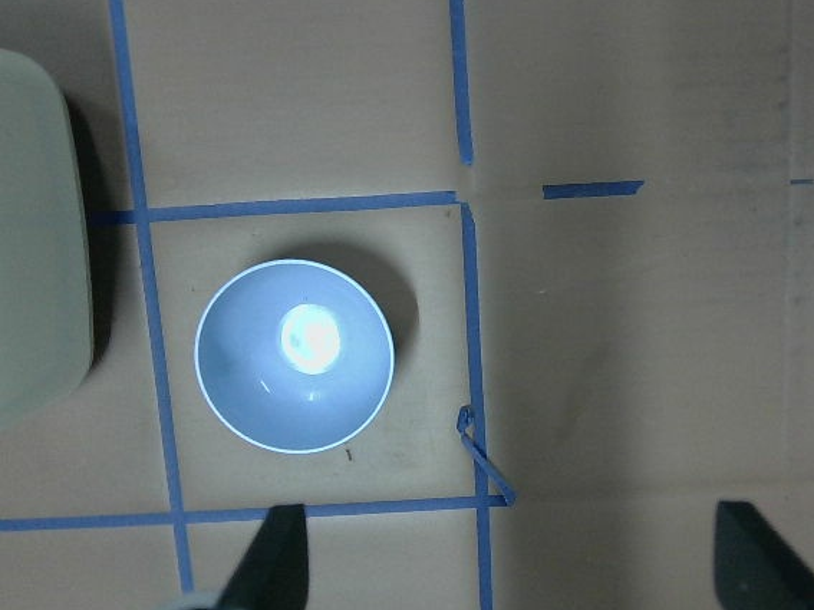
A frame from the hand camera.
How much left-right adjustment before the fingers are lined up with the blue bowl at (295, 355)? [centimetres] Return JSON. Use signs: + is left. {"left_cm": 14.1}
Depth to the blue bowl, please. [centimetres] Return JSON. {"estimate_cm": 50.5}
